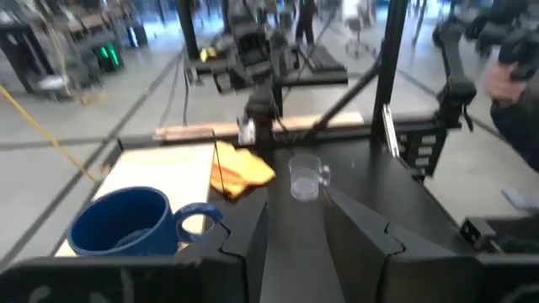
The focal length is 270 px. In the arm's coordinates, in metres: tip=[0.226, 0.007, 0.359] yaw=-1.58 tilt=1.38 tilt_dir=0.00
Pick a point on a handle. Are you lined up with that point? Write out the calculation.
Handle: at (197, 209)
Where the gripper would land if it went straight down: below the picture
Offset right in the picture ≈ -0.105 m
Offset up in the picture ≈ 0.159 m
Picture right, in the arm's axes = (cos(yaw), sin(yaw)) = (cos(-1.58), sin(-1.58)) = (-0.009, -1.000)
Picture up, in the arm's axes = (-sin(yaw), cos(yaw)) = (1.000, -0.009)
Move = offset right × picture right + offset up × picture up = -0.105 × (-0.009, -1.000) + 0.159 × (1.000, -0.009) = (0.160, 0.104) m
Goal = tip + move = (0.226, 0.007) + (0.160, 0.104) = (0.386, 0.111) m
Distance to move = √(0.160² + 0.104²) = 0.191 m
Lined up (within 0.02 m)? 0.191 ≥ 0.02, so no
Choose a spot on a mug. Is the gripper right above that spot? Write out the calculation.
Mug: at (128, 225)
Where the gripper would land if it went straight down: below the picture
Offset right in the picture ≈ -0.214 m
Offset up in the picture ≈ 0.178 m
Picture right, in the arm's axes = (cos(yaw), sin(yaw)) = (cos(-1.58), sin(-1.58)) = (-0.009, -1.000)
Picture up, in the arm's axes = (-sin(yaw), cos(yaw)) = (1.000, -0.009)
Move = offset right × picture right + offset up × picture up = -0.214 × (-0.009, -1.000) + 0.178 × (1.000, -0.009) = (0.180, 0.212) m
Goal = tip + move = (0.226, 0.007) + (0.180, 0.212) = (0.406, 0.219) m
Distance to move = √(0.180² + 0.212²) = 0.278 m
Lined up (within 0.02 m)? 0.278 ≥ 0.02, so no
